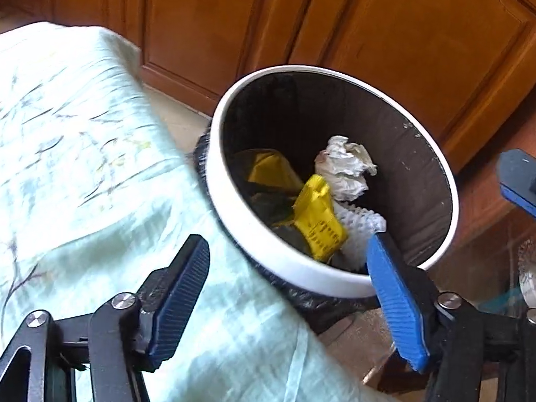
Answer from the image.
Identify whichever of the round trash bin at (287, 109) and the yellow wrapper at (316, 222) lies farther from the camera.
the round trash bin
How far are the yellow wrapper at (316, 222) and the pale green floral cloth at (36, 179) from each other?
~19.7 centimetres
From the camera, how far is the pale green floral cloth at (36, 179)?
~17.0 centimetres
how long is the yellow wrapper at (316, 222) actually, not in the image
~5.1 centimetres
